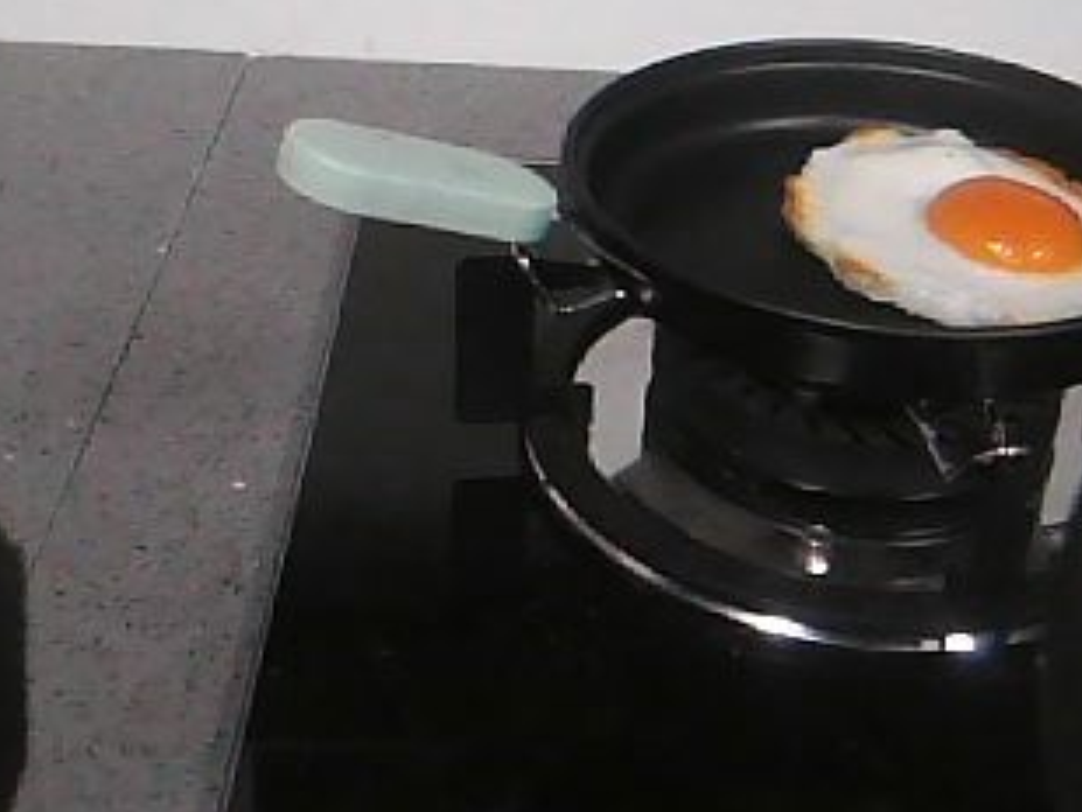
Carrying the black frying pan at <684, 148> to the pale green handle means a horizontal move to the left in the frame.
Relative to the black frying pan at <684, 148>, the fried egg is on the right in the image.
